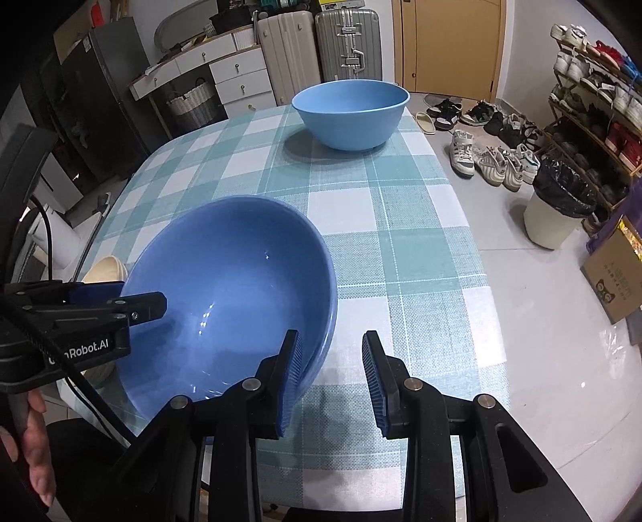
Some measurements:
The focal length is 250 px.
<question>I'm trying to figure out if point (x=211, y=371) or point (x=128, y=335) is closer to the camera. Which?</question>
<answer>point (x=128, y=335)</answer>
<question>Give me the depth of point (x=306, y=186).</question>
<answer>approximately 12.7 in</answer>
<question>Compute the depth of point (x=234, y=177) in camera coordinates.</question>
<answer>approximately 14.2 in</answer>
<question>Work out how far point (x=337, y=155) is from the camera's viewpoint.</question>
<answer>approximately 13.9 in</answer>
